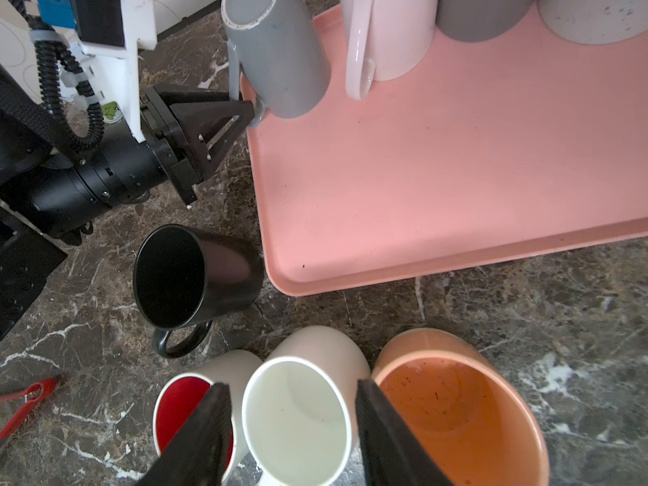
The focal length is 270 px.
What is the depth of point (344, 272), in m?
0.265
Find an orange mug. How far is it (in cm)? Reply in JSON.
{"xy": [465, 412], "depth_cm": 21.5}
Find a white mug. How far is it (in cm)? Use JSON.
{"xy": [300, 390], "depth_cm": 26.9}
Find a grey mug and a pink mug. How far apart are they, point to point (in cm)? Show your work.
Grey mug: pixel (273, 44), depth: about 22.0 cm
Pink mug: pixel (389, 27), depth: about 21.2 cm
Offset across the image: about 9.1 cm
Depth offset = 22.0 - 21.2 = 0.8 cm
Straight-line distance = sqrt(offset across the image^2 + depth offset^2) = sqrt(9.1^2 + 0.8^2) = 9.1 cm
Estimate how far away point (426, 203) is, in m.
0.245
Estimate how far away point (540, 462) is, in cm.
13.3
